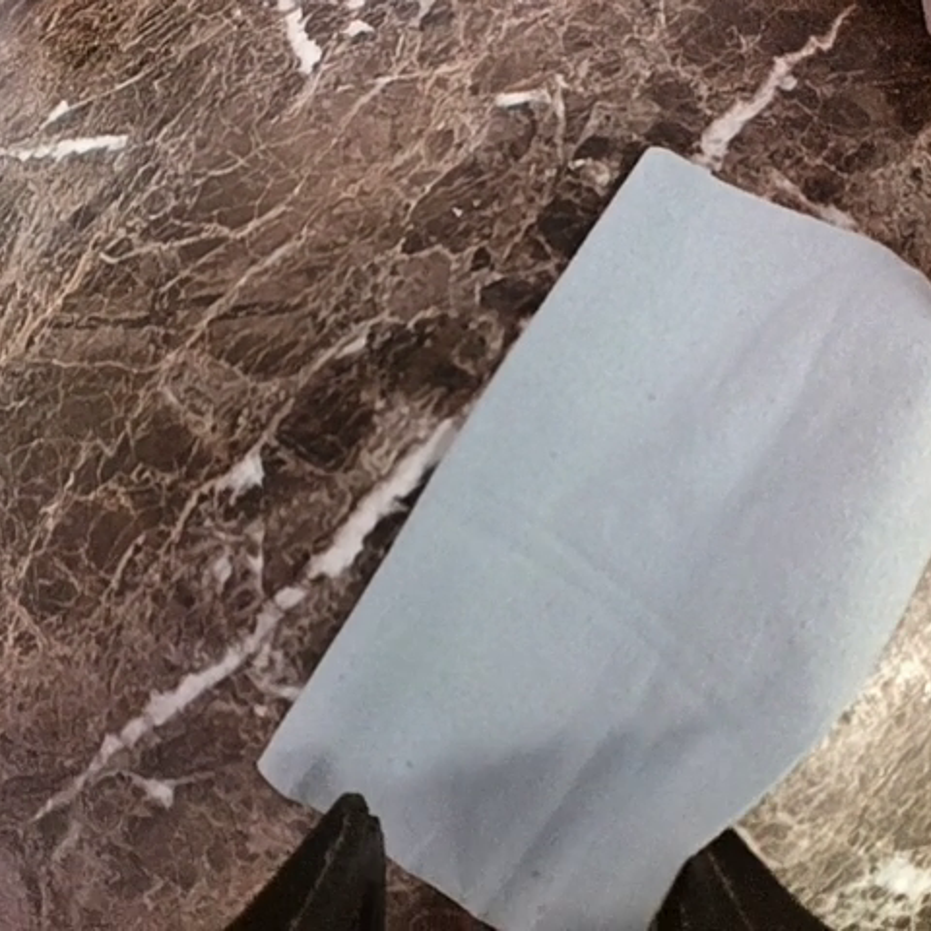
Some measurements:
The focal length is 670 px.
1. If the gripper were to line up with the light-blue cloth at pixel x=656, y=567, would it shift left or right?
right
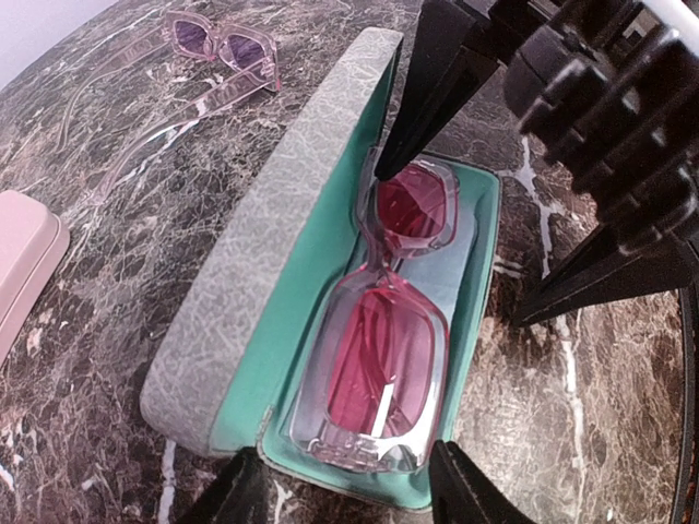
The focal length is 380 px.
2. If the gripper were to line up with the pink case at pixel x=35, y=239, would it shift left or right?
left
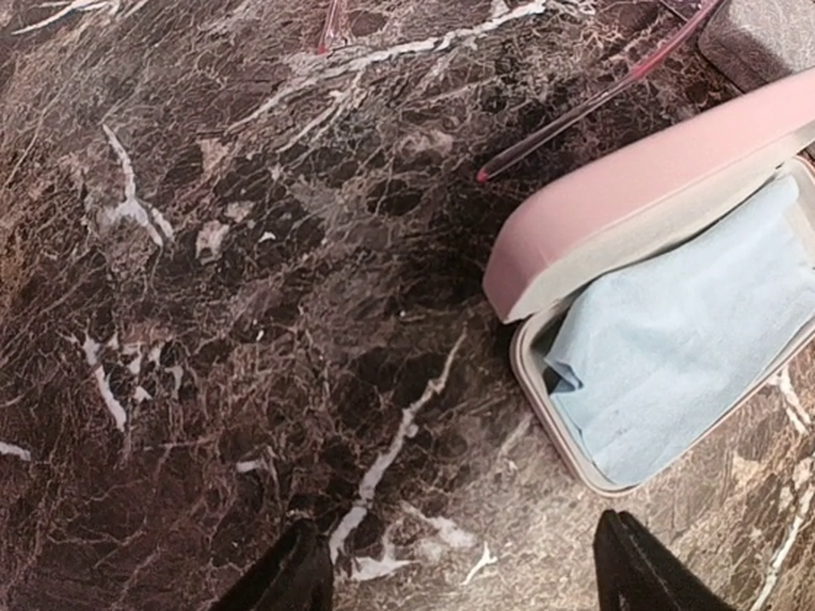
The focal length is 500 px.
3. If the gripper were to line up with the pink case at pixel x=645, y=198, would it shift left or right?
right
